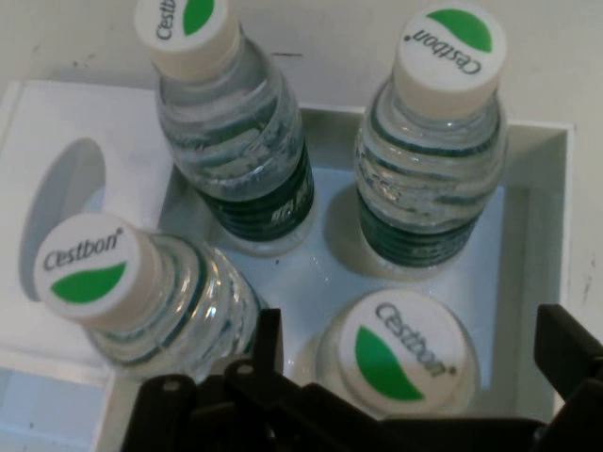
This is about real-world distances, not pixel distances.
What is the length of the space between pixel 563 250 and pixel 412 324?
0.146 meters

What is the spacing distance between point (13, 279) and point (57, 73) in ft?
0.661

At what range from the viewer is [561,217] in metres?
0.268

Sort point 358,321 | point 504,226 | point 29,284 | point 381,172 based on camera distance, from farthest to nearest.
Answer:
point 504,226 > point 29,284 > point 381,172 > point 358,321

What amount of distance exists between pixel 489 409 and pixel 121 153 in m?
0.242

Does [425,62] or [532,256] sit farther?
[532,256]

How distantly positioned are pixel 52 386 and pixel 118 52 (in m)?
0.241

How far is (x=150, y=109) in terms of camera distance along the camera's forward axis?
0.312 m

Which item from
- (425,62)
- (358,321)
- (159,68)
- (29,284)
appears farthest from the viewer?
(29,284)

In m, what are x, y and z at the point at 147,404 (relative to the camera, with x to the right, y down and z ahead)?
(-0.030, 0.035, 0.113)

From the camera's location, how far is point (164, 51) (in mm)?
181

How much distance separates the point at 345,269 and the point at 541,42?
0.202 meters

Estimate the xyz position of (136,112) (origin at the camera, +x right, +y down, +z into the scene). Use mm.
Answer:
(-90, -62, 312)

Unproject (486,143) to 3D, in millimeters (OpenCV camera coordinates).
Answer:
(65, -29, 200)

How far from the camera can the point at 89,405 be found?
1.124 ft

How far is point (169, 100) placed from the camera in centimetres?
21.6

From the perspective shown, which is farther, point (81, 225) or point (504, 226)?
point (504, 226)

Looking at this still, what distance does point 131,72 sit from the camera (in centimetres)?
42.1

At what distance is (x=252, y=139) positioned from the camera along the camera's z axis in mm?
230

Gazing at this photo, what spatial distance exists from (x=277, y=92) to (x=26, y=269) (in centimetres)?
16.7

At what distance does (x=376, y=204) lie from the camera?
243 millimetres

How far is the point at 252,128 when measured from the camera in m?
0.226

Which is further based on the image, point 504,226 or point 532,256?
point 504,226
